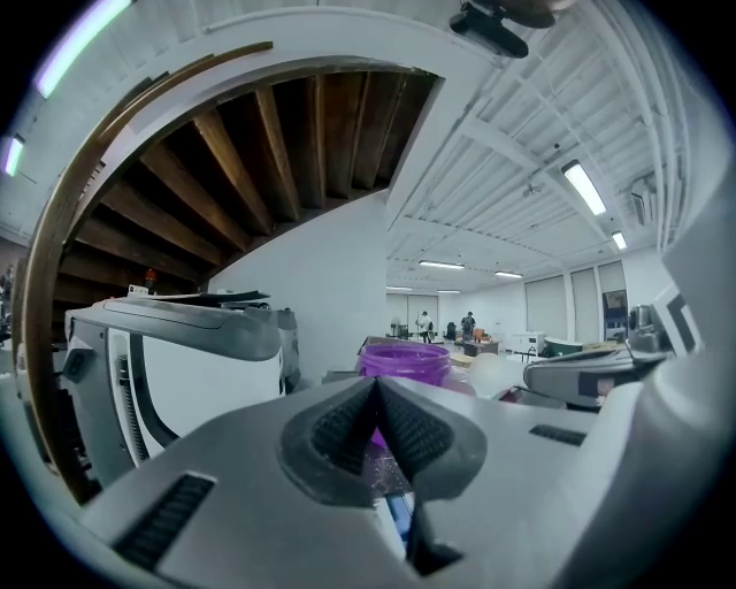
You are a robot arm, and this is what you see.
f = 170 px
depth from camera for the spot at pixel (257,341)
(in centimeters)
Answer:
It's roughly 36 cm from the lens.
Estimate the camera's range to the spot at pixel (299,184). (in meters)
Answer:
That's 1.20 m.
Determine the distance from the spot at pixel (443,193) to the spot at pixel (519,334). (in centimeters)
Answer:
approx 513 cm
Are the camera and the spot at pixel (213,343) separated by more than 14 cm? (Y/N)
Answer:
Y
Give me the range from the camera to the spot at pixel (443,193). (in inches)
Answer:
76 in, roughly.
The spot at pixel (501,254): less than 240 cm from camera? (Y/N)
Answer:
N
